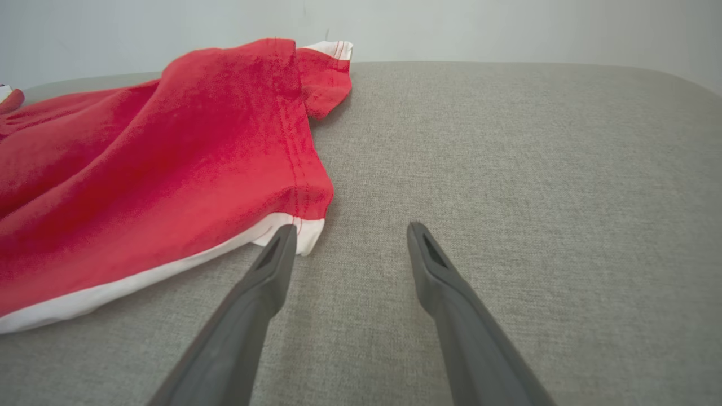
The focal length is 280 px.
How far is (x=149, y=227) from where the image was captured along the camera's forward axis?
14.2cm

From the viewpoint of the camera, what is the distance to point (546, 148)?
178mm

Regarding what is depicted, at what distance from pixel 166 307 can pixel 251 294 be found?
7.9cm

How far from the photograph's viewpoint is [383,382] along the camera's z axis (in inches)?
3.89

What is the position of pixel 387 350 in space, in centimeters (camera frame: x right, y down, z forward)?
(1.0, 4.9, 10.6)

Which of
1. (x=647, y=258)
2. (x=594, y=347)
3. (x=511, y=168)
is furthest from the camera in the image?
(x=511, y=168)

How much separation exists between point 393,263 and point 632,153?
6.91 inches

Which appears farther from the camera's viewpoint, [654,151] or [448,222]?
[654,151]

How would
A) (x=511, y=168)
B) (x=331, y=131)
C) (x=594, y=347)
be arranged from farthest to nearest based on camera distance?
1. (x=331, y=131)
2. (x=511, y=168)
3. (x=594, y=347)

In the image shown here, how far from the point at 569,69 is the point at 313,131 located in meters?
0.275

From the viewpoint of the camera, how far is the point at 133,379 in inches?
4.24

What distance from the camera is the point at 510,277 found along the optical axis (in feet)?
0.393

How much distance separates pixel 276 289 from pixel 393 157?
121mm

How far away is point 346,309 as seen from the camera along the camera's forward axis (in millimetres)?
119

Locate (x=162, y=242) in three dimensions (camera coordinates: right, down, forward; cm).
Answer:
(-9.7, 0.9, 13.2)

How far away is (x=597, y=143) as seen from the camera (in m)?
0.181

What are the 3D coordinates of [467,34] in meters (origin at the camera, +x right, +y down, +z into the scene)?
(0.165, -0.300, 0.429)

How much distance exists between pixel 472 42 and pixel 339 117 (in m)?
0.359

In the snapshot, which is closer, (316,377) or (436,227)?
(316,377)

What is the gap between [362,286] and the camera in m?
0.125

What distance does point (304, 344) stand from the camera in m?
0.111

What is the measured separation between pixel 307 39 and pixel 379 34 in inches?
4.89

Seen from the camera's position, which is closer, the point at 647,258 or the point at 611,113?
the point at 647,258
